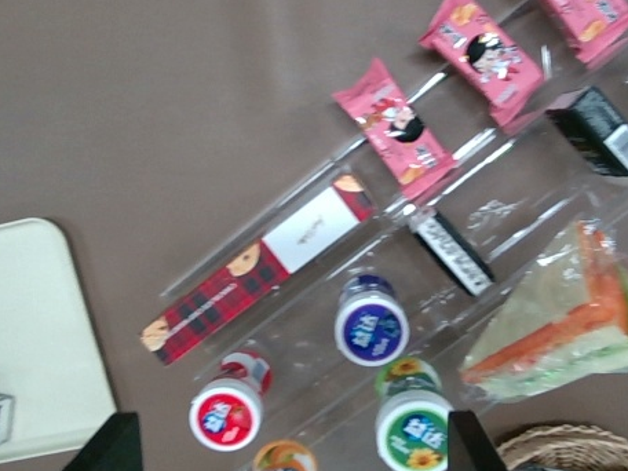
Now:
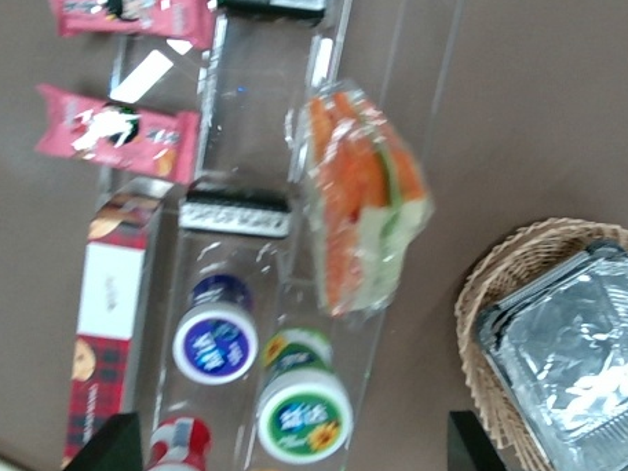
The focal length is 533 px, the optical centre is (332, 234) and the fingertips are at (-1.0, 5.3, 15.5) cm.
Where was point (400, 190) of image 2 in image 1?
out of view
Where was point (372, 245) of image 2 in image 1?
[571, 354]
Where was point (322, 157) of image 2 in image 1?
[589, 270]
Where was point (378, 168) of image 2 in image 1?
[625, 307]
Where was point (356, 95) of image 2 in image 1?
[609, 243]
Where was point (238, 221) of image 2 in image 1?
[455, 258]
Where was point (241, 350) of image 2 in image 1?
[386, 349]
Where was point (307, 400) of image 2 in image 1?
[437, 423]
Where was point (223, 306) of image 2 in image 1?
[401, 308]
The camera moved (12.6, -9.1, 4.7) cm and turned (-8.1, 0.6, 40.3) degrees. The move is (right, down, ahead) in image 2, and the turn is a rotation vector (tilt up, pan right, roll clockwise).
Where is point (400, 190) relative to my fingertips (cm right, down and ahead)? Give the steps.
Match in image 1: out of view, so can't triangulate
Estimated depth ≈ 25.8 cm
Right of the camera = (x - centre x) × depth / focal length = (400 - 332) × 25.8 / 533 = 3.3 cm
Down from the camera = (y - centre y) × depth / focal length = (190 - 234) × 25.8 / 533 = -2.1 cm
Offset = (right, down, depth) - fingertips = (3.3, -2.1, 25.8) - (-1.0, 5.3, 15.5) = (4.3, -7.4, 10.3) cm
Would the fingertips close on that exact spot? no
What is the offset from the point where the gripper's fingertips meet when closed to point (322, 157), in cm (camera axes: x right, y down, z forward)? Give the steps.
Match in image 1: (589, 270)
Lens distortion: small
Corrected for the turn = (589, 270) rotated by (8.1, -0.6, -40.3) degrees = (524, 24)
Disparity in x = 524 - 322 = 202 px
Pixels from centre = 524 - 332 = 192 px
Depth = (focal length × move right - pixels from centre × move ahead) / disparity = (533 × 12.6 - 192 × 4.7) / 202 = (6715.8 - 902.4) / 202 = 5813.4 / 202 = 28.8 cm
Right of the camera = (x - centre x) × depth / focal length = (322 - 332) × 28.8 / 533 = -0.5 cm
Down from the camera = (y - centre y) × depth / focal length = (157 - 234) × 28.8 / 533 = -4.2 cm
Offset = (right, down, depth) - fingertips = (-0.5, -4.2, 28.8) - (-1.0, 5.3, 15.5) = (0.5, -9.5, 13.3) cm
Would the fingertips close on that exact spot? no
